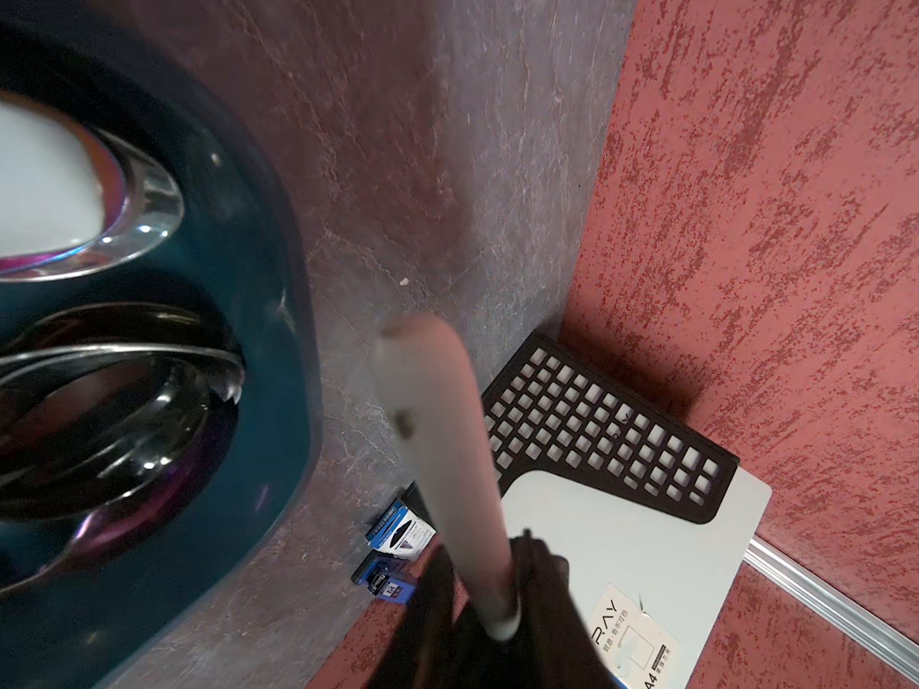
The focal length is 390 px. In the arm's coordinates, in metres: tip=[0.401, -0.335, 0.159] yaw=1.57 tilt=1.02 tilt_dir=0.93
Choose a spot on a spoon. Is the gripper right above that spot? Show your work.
Spoon: pixel (124, 522)
Where the gripper would land: (271, 363)
Gap right in the picture ≈ -0.059 m
Gap up in the picture ≈ -0.020 m
Picture right, in the arm's axes = (cos(yaw), sin(yaw)) = (cos(1.57), sin(1.57)) = (0.001, 1.000)
Picture up, in the arm's axes = (-sin(yaw), cos(yaw)) = (-1.000, 0.001)
Move = gap right × picture right + gap up × picture up = -0.059 × (0.001, 1.000) + (-0.020) × (-1.000, 0.001) = (0.020, -0.059) m
New position = tip + move = (0.401, -0.335) + (0.020, -0.059) = (0.421, -0.394) m
Length of the move = √(0.020² + (-0.059)²) = 0.062 m
Lined up (within 0.02 m)? 0.062 ≥ 0.02, so no
